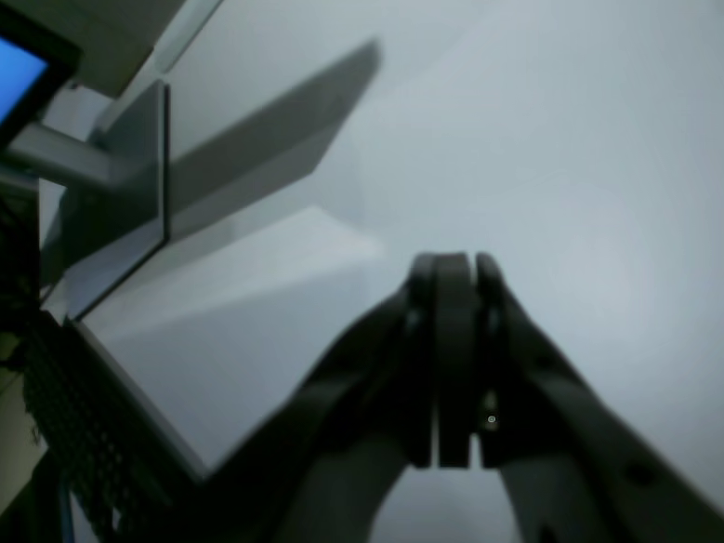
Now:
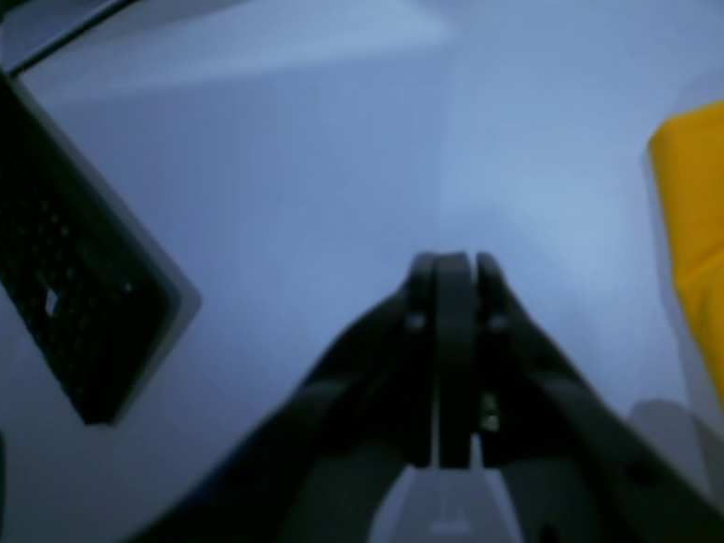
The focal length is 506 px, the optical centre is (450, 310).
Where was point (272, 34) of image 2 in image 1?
[261, 267]
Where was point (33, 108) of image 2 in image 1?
[95, 345]
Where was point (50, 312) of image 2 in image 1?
[116, 529]
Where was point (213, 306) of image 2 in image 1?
hidden
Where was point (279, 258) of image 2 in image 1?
hidden
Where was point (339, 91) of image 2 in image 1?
[315, 308]
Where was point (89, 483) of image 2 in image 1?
out of view
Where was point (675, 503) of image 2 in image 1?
on the gripper
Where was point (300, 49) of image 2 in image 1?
[282, 277]
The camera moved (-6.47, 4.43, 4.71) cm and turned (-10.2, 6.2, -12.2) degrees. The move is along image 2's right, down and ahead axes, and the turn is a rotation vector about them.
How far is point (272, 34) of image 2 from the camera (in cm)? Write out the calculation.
Same point in image 1: (261, 267)
Lens distortion: small
Without the rotation = (261, 267) rotated by (10.2, -6.2, 12.2) degrees = (212, 121)
Shift in y = 121 - 34 = 87 px
Pixels from centre = 121 - 310 = -189 px
Depth = (focal length * move down - pixels from centre * move ahead) / shift = (506 * 4.43 - (-189) * 4.71) / 87 = (2241.58 - (-890.19)) / 87 = 3131.77 / 87 = 36.0 cm
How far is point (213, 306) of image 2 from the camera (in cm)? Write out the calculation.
Same point in image 1: hidden, so can't triangulate
Estimated depth ≈ 34.5 cm
